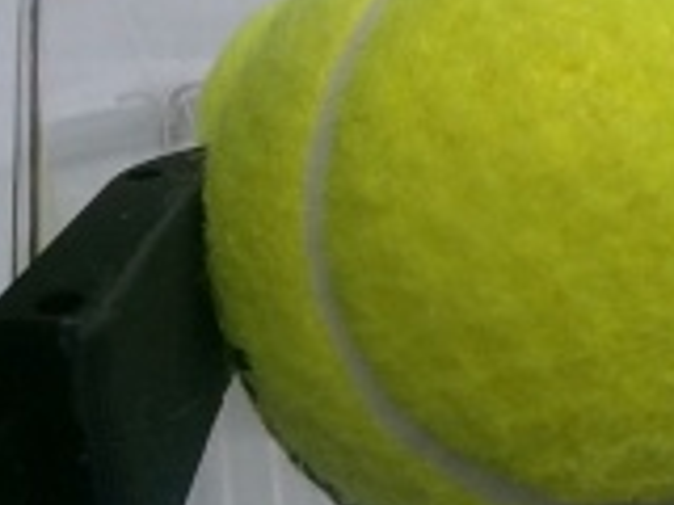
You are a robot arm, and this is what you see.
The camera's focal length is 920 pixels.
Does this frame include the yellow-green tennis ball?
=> yes
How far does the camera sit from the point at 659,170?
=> From the lens, the point at 659,170 is about 7.0 centimetres away.
